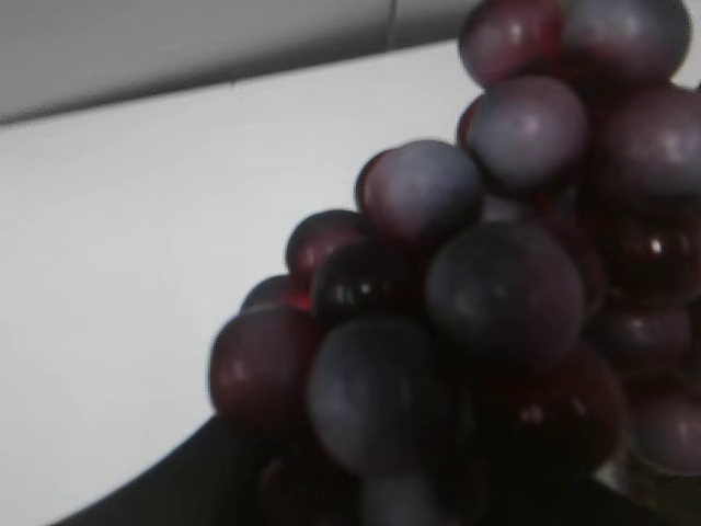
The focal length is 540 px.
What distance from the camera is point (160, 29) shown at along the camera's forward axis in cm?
40.2

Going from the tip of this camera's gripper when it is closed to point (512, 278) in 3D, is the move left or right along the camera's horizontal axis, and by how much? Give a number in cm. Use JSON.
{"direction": "right", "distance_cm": 1.8}

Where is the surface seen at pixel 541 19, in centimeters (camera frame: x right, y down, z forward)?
(3.3, -4.0, 9.5)

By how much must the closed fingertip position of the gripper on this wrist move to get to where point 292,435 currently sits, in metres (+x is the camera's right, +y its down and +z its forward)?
(-0.011, -0.005, -0.040)

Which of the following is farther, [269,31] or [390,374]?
[269,31]

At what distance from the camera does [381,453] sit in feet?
0.213

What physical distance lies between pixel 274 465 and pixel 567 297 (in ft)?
0.167

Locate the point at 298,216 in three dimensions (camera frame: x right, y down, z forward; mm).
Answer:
(-42, -23, 404)

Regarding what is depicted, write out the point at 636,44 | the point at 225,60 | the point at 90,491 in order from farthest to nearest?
the point at 225,60
the point at 90,491
the point at 636,44

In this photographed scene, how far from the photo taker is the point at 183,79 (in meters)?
0.447

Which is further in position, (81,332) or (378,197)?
(81,332)

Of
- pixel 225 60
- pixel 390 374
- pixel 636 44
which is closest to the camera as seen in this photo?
pixel 390 374

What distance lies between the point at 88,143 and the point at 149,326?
0.500 ft

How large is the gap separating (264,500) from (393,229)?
4.6cm

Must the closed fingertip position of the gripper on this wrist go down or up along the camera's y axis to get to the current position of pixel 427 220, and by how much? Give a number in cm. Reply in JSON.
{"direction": "up", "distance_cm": 3.7}

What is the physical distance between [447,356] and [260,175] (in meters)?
0.356

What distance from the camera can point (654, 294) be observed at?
8.9 centimetres

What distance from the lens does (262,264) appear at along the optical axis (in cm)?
39.8

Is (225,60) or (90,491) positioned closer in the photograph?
(90,491)

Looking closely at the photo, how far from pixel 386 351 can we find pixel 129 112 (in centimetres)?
41.9

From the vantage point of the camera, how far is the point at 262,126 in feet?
1.370

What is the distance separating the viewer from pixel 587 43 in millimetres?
90

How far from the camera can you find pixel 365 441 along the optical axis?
65 mm

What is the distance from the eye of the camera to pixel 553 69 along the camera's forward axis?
9.6 cm

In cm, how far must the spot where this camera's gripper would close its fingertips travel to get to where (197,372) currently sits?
29.7

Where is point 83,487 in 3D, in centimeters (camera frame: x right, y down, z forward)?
(-18.7, 16.6, 37.5)

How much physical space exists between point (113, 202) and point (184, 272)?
0.258 feet
